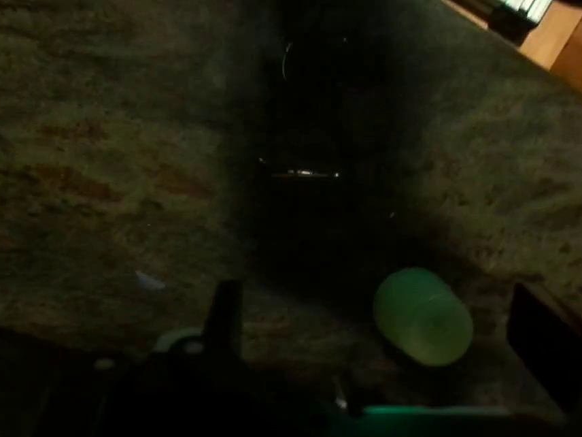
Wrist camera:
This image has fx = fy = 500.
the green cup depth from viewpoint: 39.7 cm.
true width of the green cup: 6.8 cm.
